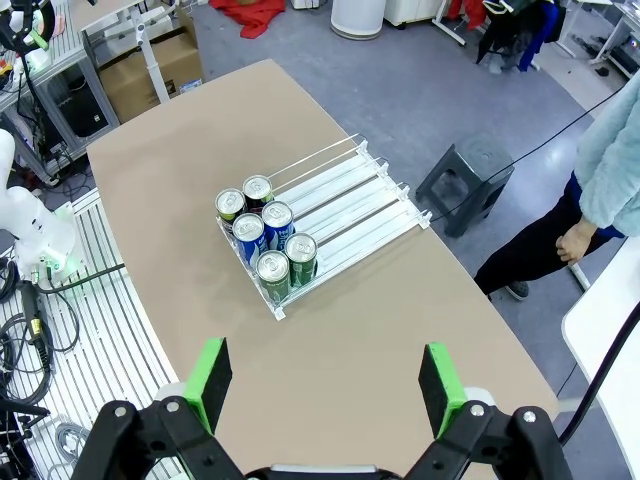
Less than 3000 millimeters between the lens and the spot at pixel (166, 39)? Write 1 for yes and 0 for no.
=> 1
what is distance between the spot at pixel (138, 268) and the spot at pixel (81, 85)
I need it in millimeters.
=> Approximately 1975 millimeters.
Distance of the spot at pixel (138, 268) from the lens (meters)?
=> Estimated at 0.685 meters.
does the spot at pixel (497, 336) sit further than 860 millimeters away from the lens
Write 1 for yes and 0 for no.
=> 0
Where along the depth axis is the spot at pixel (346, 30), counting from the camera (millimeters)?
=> Around 2294 millimeters.
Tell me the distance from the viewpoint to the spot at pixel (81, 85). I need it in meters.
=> About 1.815 meters.
